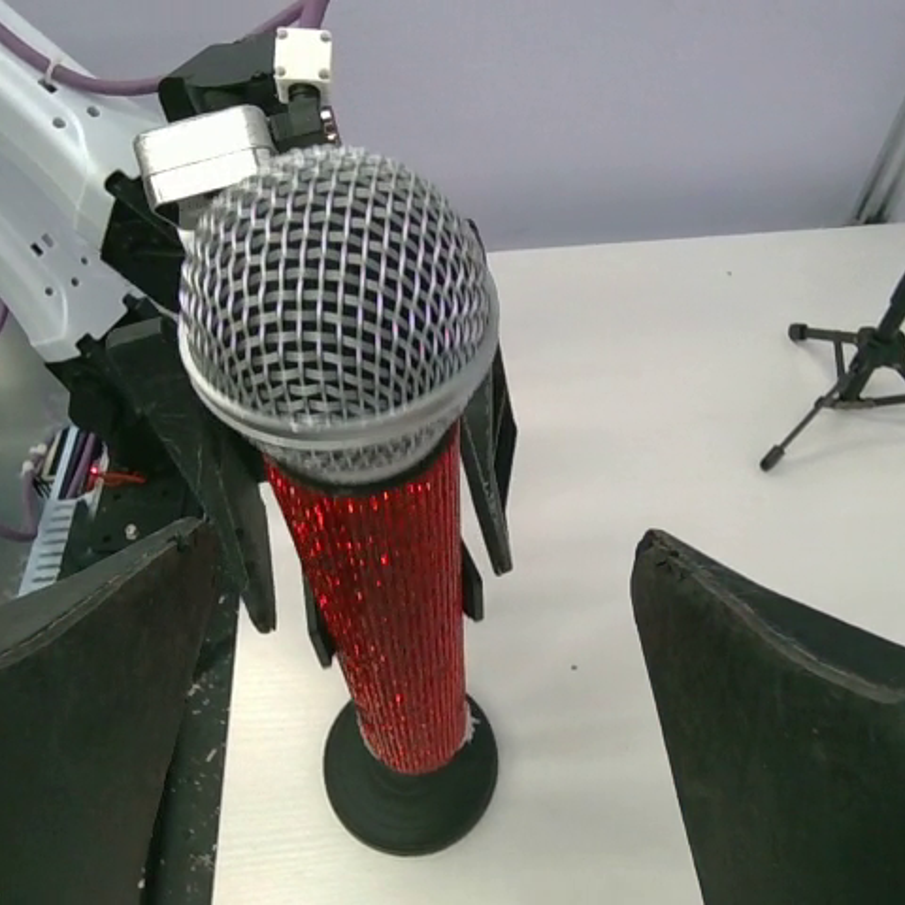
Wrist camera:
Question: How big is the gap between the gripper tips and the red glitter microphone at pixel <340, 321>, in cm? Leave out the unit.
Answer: 5.7

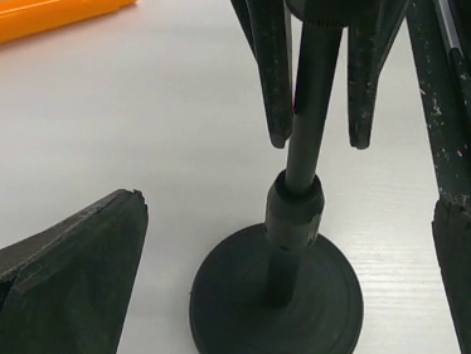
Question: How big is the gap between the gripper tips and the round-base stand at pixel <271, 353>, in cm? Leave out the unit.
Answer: 17.6

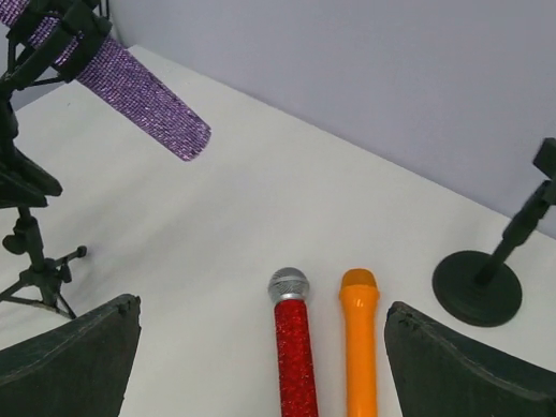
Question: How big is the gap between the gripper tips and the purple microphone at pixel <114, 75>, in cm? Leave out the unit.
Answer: 22.0

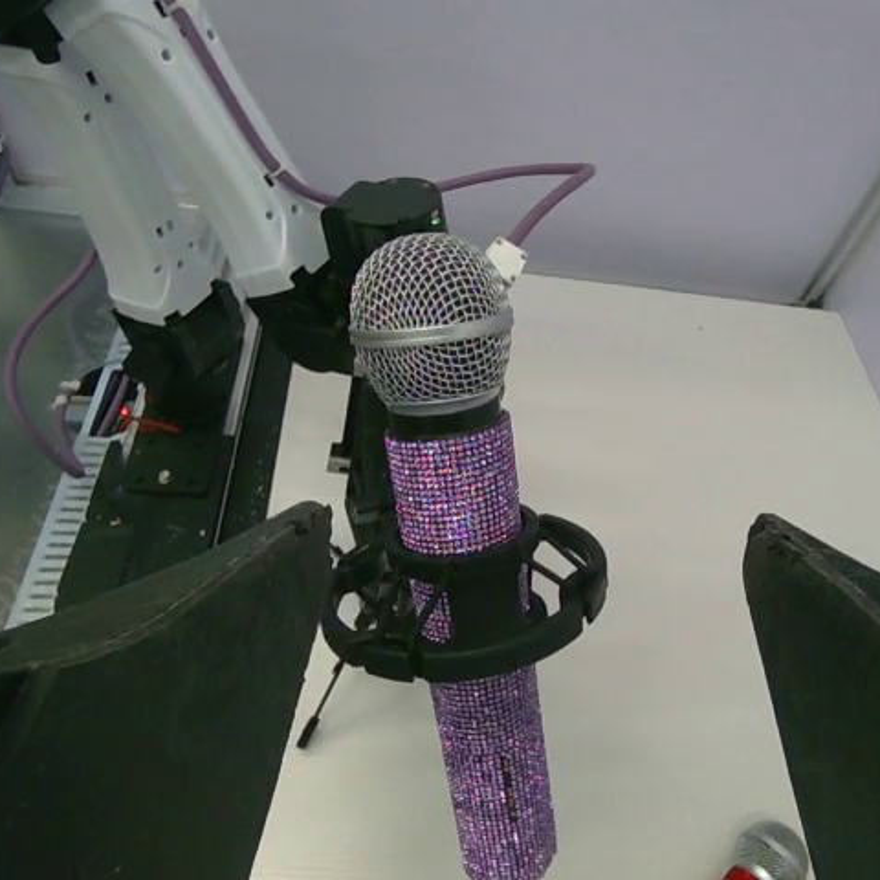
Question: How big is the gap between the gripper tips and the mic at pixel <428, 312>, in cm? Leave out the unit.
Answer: 8.1

